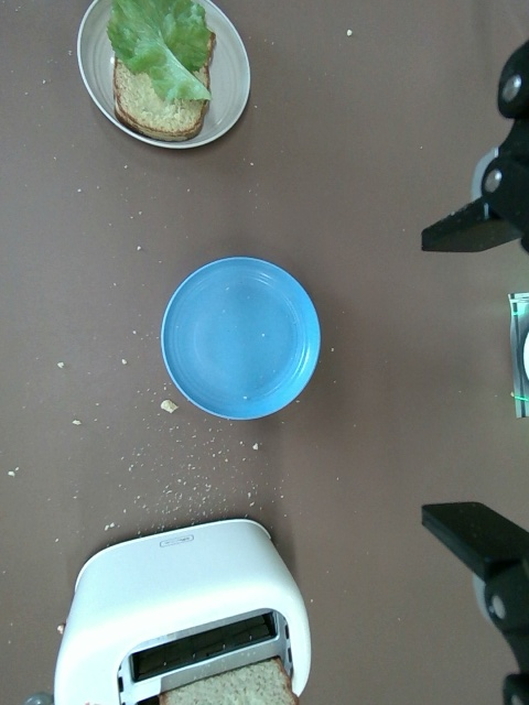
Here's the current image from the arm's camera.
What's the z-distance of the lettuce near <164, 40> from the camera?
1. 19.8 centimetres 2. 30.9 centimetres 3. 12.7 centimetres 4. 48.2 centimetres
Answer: 4. 48.2 centimetres
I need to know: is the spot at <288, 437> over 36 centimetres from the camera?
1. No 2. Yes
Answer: 2. Yes
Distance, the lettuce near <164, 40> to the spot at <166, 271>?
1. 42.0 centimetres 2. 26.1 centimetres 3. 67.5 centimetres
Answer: 2. 26.1 centimetres
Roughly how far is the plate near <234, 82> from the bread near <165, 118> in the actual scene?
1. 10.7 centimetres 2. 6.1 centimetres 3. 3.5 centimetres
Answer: 1. 10.7 centimetres
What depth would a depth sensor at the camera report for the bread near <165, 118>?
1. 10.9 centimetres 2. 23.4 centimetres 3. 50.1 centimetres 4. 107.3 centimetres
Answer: 3. 50.1 centimetres
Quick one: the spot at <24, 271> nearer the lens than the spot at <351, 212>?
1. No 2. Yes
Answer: 2. Yes
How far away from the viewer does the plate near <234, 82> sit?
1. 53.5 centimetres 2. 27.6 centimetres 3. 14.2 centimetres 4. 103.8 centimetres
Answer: 1. 53.5 centimetres
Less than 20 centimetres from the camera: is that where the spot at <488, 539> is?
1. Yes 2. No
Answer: 1. Yes
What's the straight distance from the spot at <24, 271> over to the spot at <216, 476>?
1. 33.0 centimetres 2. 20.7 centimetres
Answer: 1. 33.0 centimetres
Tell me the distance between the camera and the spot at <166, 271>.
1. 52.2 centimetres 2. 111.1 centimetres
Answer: 1. 52.2 centimetres
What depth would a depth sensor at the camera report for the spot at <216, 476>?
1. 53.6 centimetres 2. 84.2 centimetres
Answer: 1. 53.6 centimetres
